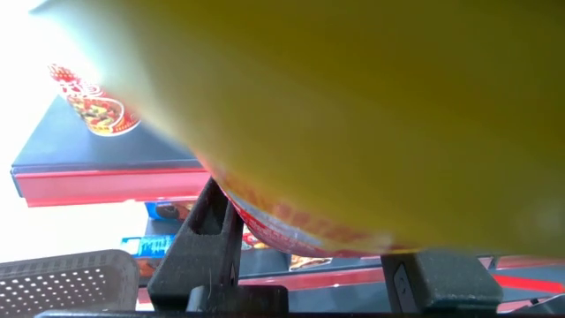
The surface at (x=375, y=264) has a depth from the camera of 69.4 centimeters.
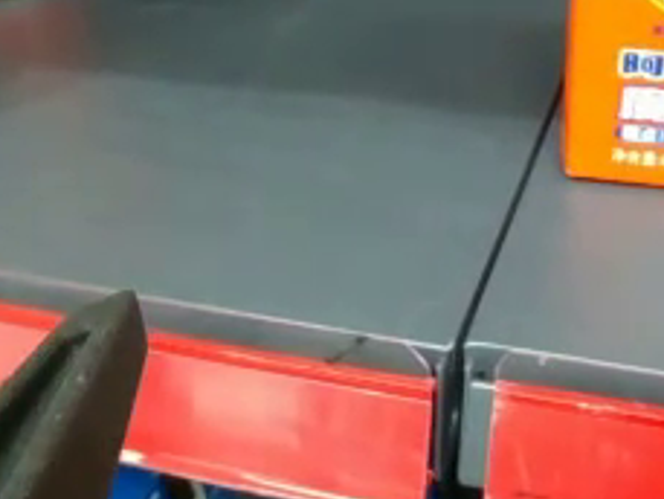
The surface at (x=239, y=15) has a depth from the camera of 42.6 centimeters.
